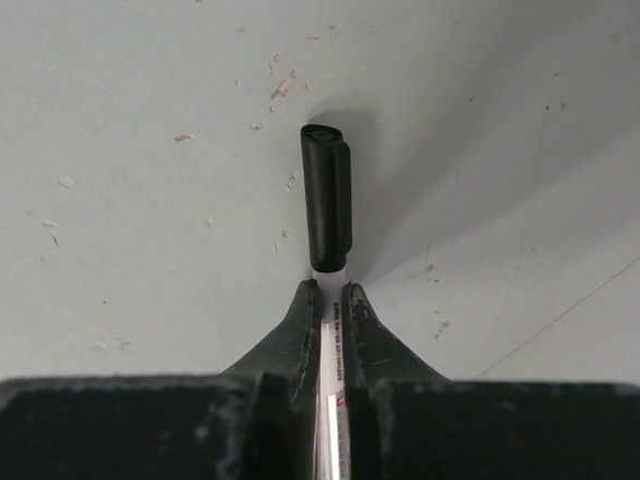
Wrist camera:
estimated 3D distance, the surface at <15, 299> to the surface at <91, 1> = 9cm.
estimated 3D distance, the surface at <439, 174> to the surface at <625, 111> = 6cm.
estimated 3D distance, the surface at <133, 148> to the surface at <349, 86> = 6cm.
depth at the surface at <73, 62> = 12cm.
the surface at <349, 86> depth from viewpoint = 13cm.
